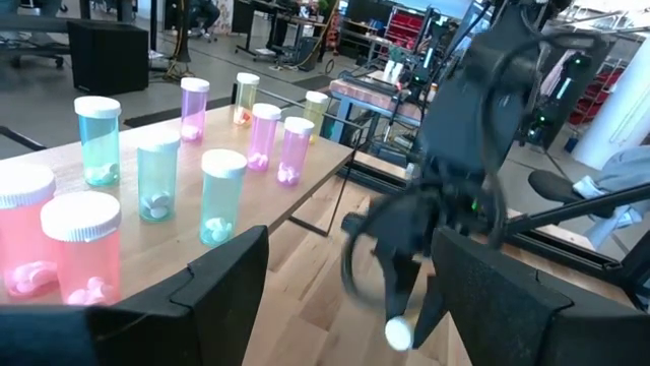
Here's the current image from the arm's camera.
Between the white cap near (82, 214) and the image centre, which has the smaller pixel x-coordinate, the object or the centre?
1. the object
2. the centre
1.
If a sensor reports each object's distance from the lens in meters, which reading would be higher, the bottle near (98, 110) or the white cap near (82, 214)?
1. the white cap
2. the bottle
2.
